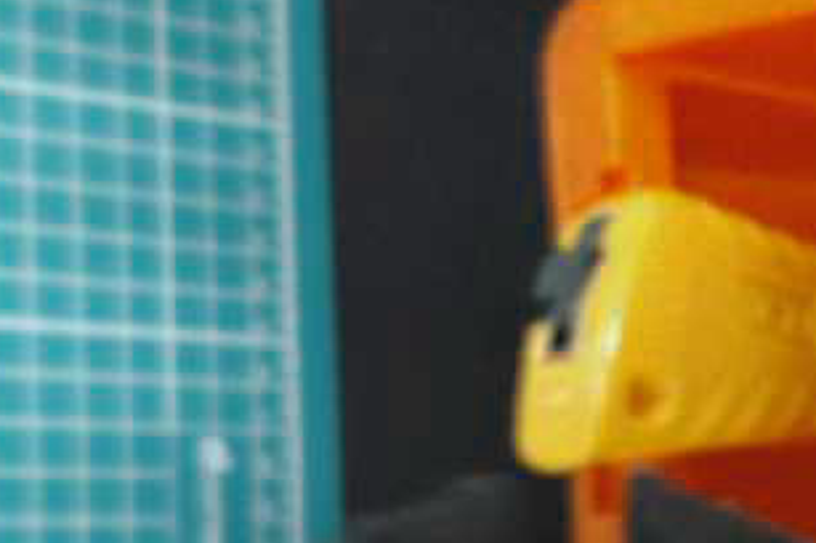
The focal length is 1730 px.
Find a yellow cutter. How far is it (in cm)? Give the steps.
Position in the image: (732, 363)
Edges: (733, 214), (740, 445)
Span in pixels = sqrt((740 - 733)^2 + (445 - 214)^2) = 231 px
Actual span: about 3.1 cm
Distance from the camera = focal length * actual span / span in pixels = 1730 * 3.1 / 231 = 23.2 cm
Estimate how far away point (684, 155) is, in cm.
27.9
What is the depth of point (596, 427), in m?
0.200
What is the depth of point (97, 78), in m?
0.347
